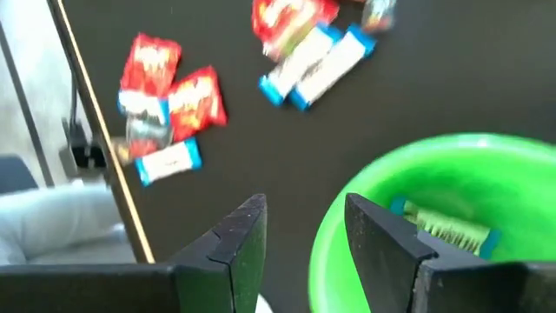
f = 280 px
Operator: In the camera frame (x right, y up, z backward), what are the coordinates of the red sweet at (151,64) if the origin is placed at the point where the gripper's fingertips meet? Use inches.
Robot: [-7.2, 5.5, -10.2]
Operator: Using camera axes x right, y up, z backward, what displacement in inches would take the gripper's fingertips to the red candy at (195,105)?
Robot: [-4.6, 3.2, -9.2]
